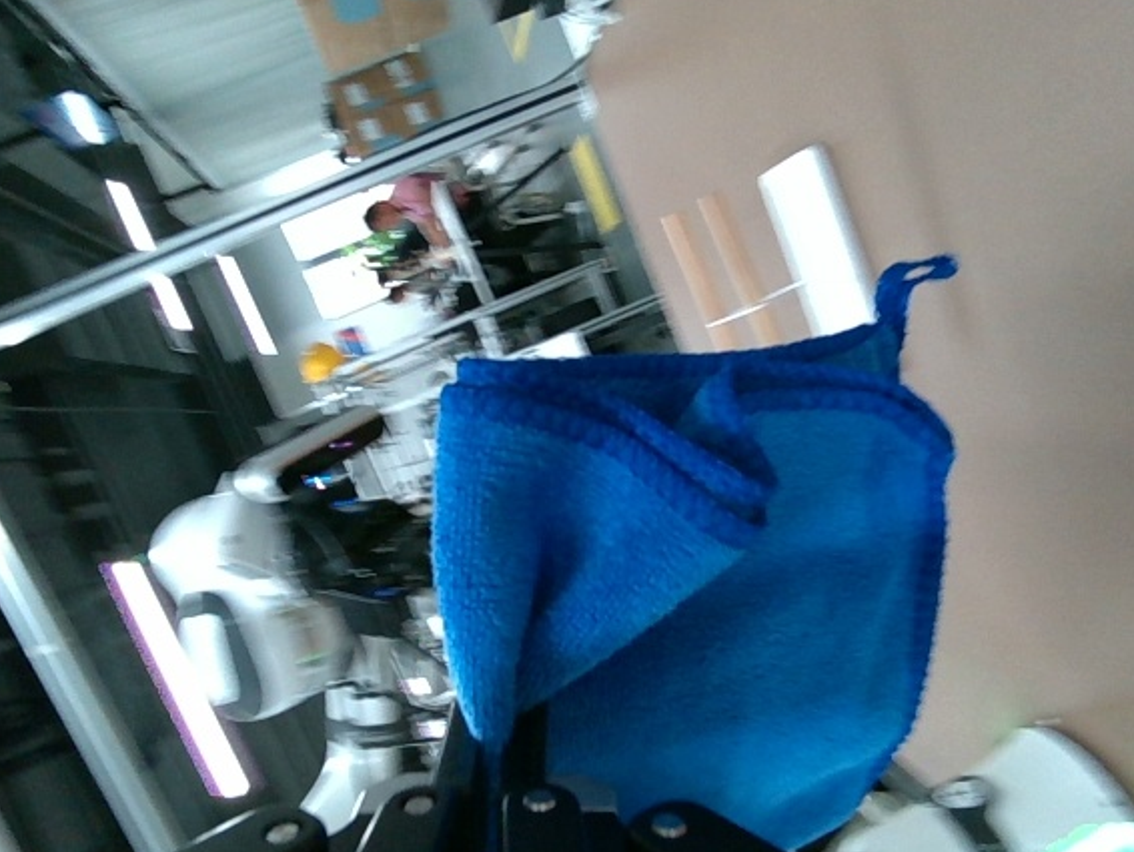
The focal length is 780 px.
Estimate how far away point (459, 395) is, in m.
0.147
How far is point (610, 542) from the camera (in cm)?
15.3
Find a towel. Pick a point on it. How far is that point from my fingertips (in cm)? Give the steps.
Where the fingertips would meet: at (498, 740), depth ≈ 16.4 cm
Towel: at (706, 576), depth ≈ 15.3 cm
Forward = object depth − fingertip depth = 15.3 − 16.4 = -1.1 cm
Right of the fingertips ≈ 4.2 cm
Down from the fingertips ≈ -3.6 cm
Distance = √(forward² + right² + down²) = √((-1.1)² + 4.2² + (-3.6)²) = 5.6 cm
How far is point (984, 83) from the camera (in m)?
0.534
